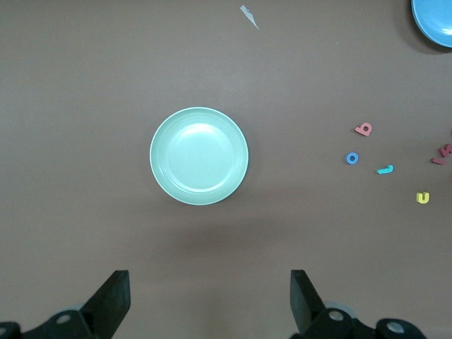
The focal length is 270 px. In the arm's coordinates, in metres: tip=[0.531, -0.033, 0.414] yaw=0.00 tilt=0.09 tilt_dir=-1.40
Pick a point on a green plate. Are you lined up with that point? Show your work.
Green plate: pixel (198, 153)
Where the gripper would land: (220, 168)
Error right in the picture: about -0.043 m
Error up in the picture: about 0.031 m
Picture right, in the arm's axes = (cos(yaw), sin(yaw)) = (cos(0.00), sin(0.00)) = (1.000, 0.000)
Picture up, in the arm's axes = (-sin(yaw), cos(yaw)) = (0.000, 1.000)
Move = error right * picture right + error up * picture up = -0.043 * (1.000, 0.000) + 0.031 * (0.000, 1.000) = (-0.043, 0.031) m
Goal = tip + move = (0.531, -0.033) + (-0.043, 0.031) = (0.488, -0.002) m
Distance to move = sqrt((-0.043)^2 + 0.031^2) = 0.053 m
Lined up (within 0.02 m)? 0.053 >= 0.02, so no
